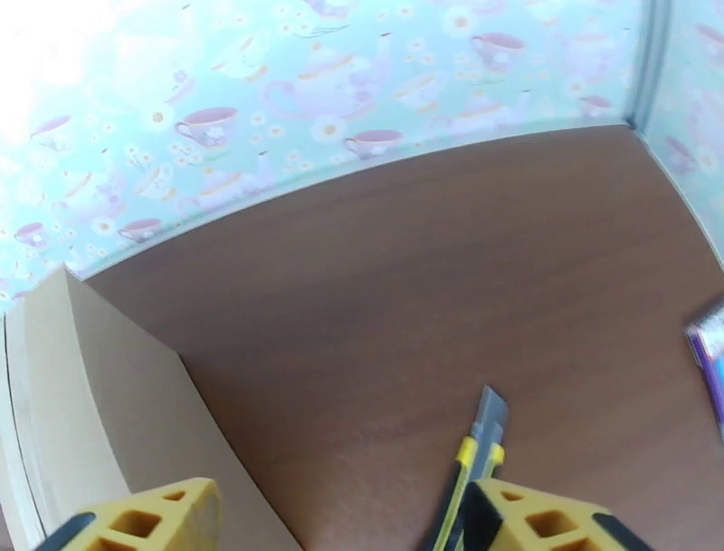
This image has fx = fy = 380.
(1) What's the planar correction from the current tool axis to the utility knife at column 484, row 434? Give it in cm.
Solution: Right: 9.4 cm and down: 11.1 cm
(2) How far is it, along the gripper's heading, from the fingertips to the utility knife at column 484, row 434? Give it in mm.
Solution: Roughly 120 mm
